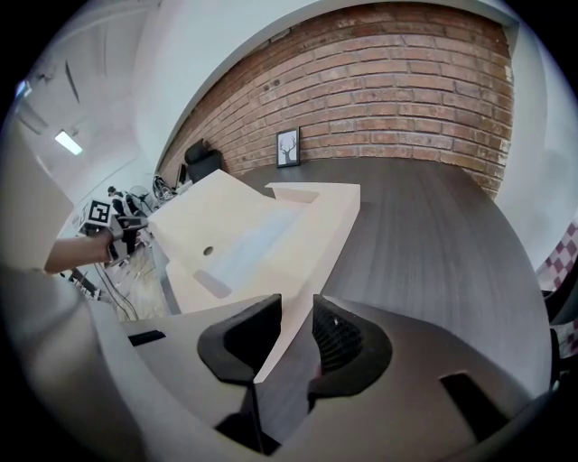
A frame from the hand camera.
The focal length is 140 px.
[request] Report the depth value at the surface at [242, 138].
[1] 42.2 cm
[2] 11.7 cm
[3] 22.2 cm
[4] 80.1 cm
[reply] 4
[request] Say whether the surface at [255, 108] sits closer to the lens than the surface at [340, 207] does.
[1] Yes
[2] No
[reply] 2
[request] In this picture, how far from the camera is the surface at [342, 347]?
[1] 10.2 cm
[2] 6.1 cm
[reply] 2
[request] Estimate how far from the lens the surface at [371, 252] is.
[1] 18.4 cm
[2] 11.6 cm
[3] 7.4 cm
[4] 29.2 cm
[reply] 1
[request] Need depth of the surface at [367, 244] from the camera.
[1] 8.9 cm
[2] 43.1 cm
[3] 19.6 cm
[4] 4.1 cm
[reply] 3
